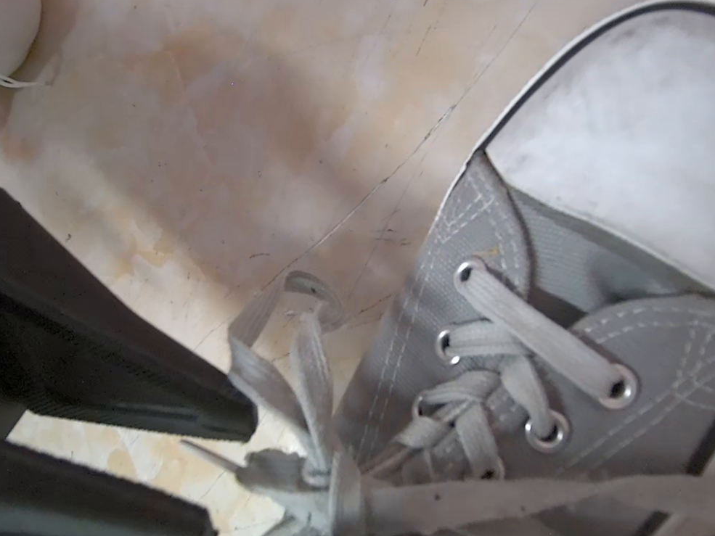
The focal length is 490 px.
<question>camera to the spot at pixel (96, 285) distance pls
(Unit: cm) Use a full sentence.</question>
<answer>Measured from the camera, the spot at pixel (96, 285) is 11.6 centimetres away.</answer>
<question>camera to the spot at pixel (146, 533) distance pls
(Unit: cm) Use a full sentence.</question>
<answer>Measured from the camera, the spot at pixel (146, 533) is 9.8 centimetres away.</answer>
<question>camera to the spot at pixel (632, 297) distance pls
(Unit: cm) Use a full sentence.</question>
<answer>Measured from the camera, the spot at pixel (632, 297) is 10.6 centimetres away.</answer>
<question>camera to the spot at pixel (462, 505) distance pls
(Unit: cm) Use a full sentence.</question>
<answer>Measured from the camera, the spot at pixel (462, 505) is 10.1 centimetres away.</answer>
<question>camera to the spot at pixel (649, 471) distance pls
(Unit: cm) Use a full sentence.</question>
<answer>Measured from the camera, the spot at pixel (649, 471) is 10.3 centimetres away.</answer>
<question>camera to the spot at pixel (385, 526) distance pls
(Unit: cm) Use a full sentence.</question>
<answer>Measured from the camera, the spot at pixel (385, 526) is 9.7 centimetres away.</answer>
